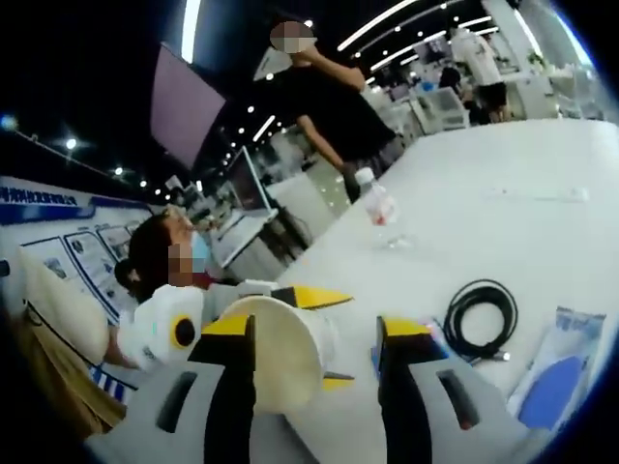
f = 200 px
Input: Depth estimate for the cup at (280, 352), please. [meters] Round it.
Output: 0.10m
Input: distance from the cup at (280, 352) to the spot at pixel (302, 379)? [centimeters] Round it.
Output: 2cm
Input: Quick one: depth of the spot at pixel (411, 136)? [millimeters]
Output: 2840mm
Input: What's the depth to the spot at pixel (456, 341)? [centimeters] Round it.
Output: 18cm
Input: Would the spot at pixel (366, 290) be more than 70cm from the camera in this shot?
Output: no
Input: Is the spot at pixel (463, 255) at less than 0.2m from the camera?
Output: no
